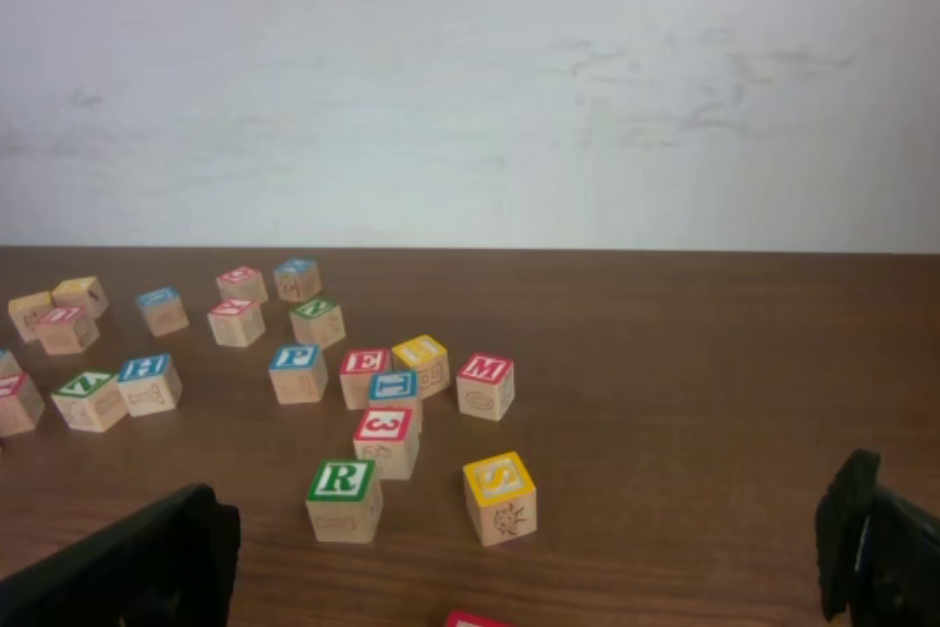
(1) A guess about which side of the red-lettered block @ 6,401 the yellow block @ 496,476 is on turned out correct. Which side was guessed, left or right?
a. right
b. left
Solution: a.
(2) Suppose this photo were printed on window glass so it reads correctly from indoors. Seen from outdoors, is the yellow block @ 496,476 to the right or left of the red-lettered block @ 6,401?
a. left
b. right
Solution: a.
